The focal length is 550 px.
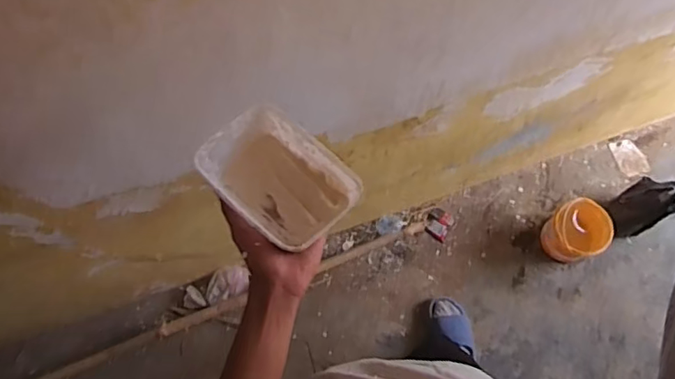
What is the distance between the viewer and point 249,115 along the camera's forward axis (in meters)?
0.62

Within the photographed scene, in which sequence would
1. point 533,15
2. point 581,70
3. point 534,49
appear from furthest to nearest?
point 581,70, point 534,49, point 533,15

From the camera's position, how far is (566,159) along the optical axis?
177.7 cm

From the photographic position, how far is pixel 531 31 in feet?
3.02

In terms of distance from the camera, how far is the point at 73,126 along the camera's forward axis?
72.1 cm

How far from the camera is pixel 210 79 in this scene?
29.01 inches

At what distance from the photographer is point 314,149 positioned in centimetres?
61.8

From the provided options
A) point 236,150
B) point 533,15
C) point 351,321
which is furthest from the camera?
point 351,321

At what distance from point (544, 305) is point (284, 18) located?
1.29 meters

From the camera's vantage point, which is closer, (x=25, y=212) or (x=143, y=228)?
(x=25, y=212)

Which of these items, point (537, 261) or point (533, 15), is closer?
point (533, 15)

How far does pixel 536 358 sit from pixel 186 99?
1.28 m

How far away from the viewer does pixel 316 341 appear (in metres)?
1.59

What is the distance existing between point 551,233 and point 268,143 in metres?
1.24

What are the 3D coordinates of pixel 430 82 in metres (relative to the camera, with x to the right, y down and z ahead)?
(0.160, -0.184, 0.941)

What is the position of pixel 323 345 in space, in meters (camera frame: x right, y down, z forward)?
(-0.040, 0.457, 1.594)

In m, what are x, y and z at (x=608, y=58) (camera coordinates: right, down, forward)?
(0.552, -0.268, 1.114)

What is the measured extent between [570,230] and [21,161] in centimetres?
136.7

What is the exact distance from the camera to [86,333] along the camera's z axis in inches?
60.49

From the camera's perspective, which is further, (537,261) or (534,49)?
(537,261)

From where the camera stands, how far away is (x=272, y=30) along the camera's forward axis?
2.193 ft

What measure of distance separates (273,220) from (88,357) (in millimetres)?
1219

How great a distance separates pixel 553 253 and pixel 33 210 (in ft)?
4.50
